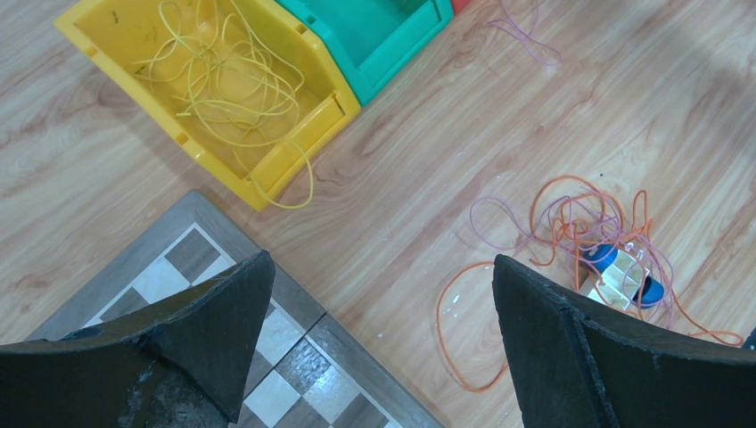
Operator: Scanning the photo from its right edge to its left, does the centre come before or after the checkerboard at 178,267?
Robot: Before.
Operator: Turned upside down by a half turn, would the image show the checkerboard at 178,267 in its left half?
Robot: No.
